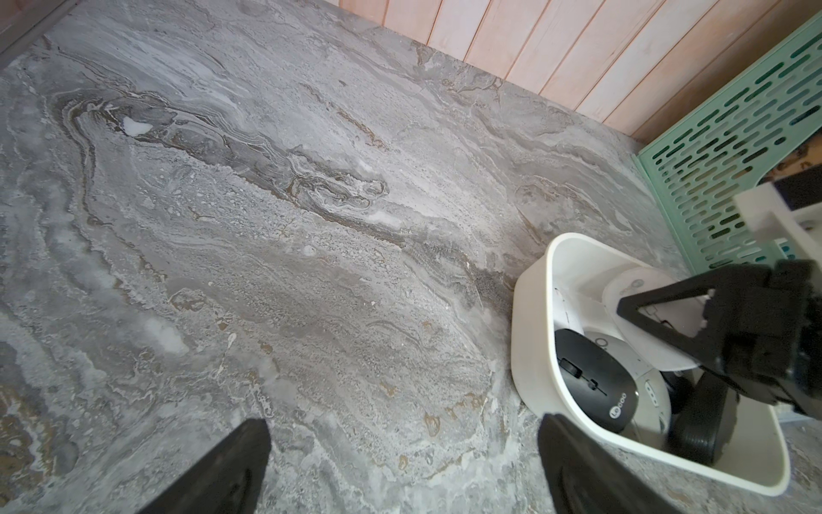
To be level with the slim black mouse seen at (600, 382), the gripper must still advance 4 in.
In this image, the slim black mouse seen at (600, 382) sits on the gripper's right.
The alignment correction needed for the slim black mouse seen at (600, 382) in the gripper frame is 6 in right and 3 in down.
